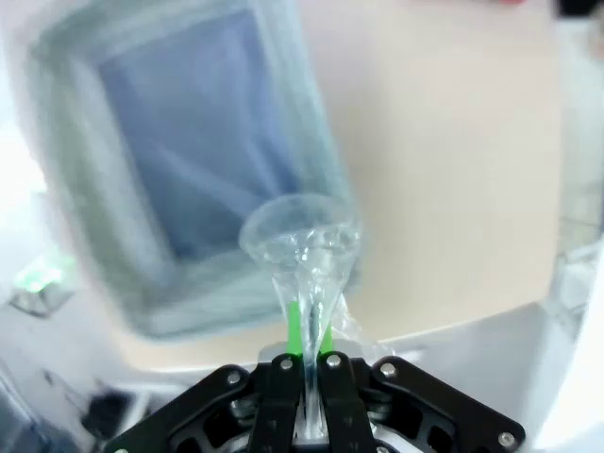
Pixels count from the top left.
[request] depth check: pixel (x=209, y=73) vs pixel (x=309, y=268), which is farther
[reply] pixel (x=209, y=73)
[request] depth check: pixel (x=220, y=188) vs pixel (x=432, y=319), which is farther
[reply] pixel (x=432, y=319)
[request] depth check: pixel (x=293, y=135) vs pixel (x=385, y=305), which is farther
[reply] pixel (x=385, y=305)
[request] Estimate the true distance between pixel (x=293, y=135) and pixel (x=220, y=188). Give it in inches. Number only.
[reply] 3.4
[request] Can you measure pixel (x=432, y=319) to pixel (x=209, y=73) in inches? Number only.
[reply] 14.3
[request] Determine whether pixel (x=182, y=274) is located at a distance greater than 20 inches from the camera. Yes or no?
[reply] no
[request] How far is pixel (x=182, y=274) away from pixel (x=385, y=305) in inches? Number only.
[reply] 9.0
